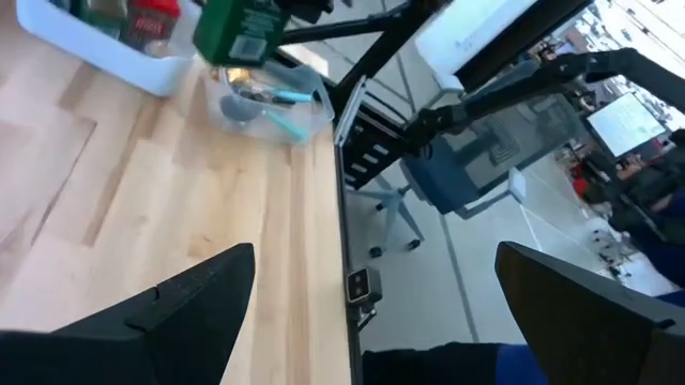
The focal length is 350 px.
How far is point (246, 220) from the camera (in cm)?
47.2
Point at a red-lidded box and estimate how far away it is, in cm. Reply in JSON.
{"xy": [141, 35], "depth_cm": 48.0}
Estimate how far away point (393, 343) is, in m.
1.678
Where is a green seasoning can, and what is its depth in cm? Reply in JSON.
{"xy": [241, 25], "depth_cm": 25.6}
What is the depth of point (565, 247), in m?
4.213
